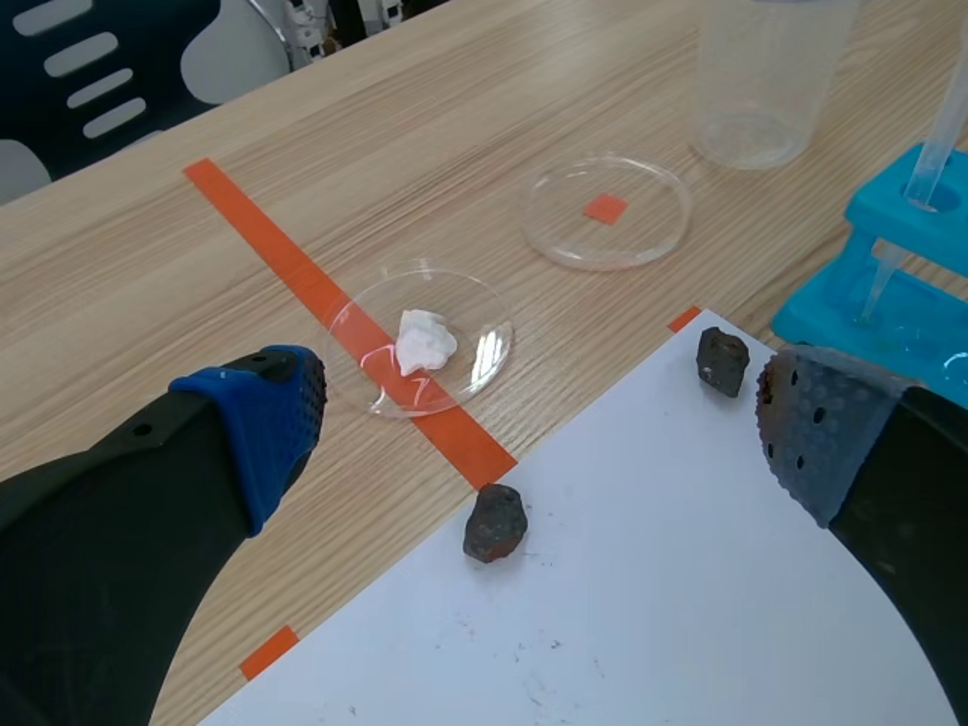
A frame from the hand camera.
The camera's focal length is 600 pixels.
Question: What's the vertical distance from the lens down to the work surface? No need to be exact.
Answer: 21 centimeters.

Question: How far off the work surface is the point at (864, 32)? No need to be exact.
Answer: 0 centimeters.

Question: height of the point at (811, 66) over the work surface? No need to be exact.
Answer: 6 centimeters.

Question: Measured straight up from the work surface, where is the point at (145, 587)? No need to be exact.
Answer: 14 centimeters.

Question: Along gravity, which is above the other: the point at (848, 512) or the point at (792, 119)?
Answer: The point at (848, 512).

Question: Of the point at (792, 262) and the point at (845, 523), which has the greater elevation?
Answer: The point at (845, 523).

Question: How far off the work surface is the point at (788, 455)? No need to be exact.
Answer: 11 centimeters.

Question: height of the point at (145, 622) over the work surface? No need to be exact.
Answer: 14 centimeters.

